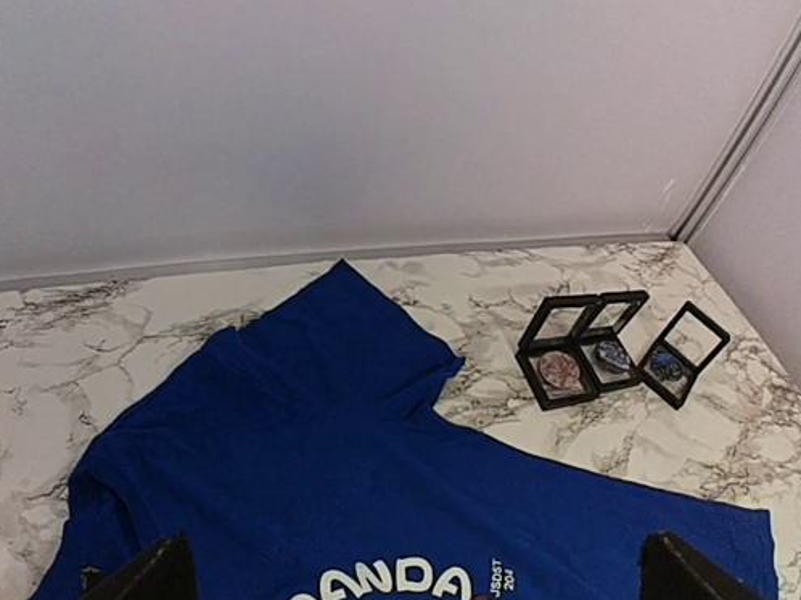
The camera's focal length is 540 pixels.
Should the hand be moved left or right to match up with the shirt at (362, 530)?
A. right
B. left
B.
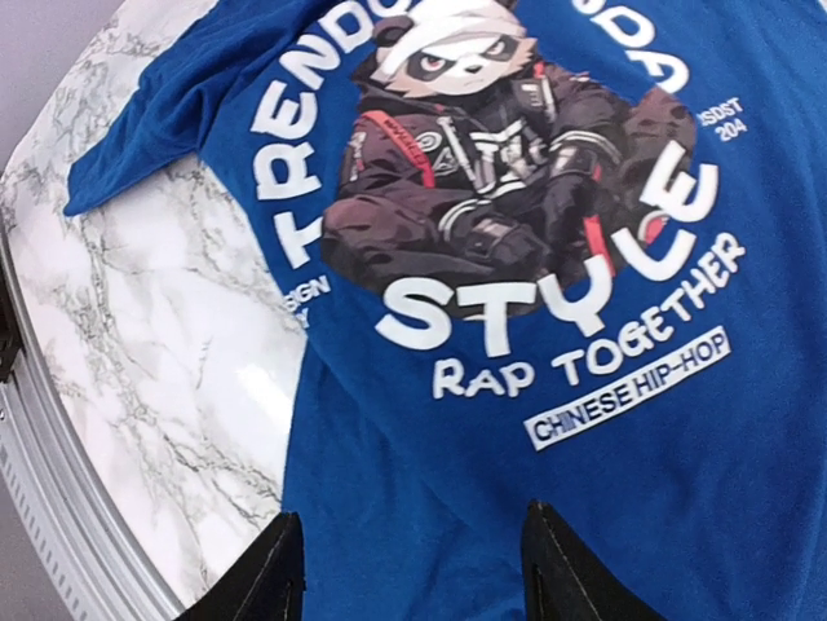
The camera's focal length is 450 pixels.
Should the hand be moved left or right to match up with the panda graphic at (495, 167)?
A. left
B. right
B.
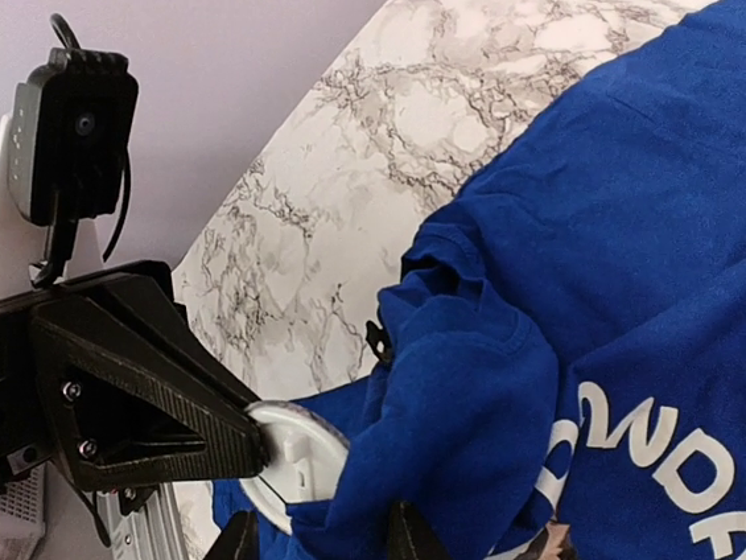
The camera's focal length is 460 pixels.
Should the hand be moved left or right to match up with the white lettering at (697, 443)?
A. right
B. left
A.
